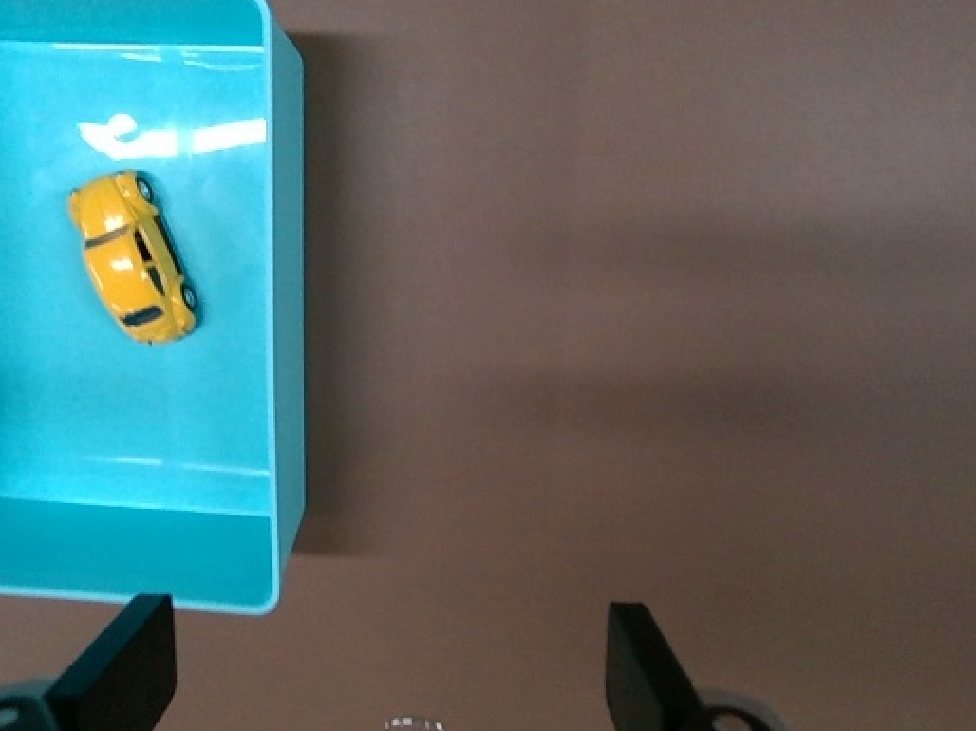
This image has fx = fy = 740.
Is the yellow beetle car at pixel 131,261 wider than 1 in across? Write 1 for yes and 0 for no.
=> 1
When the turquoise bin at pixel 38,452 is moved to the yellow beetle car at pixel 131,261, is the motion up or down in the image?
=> up
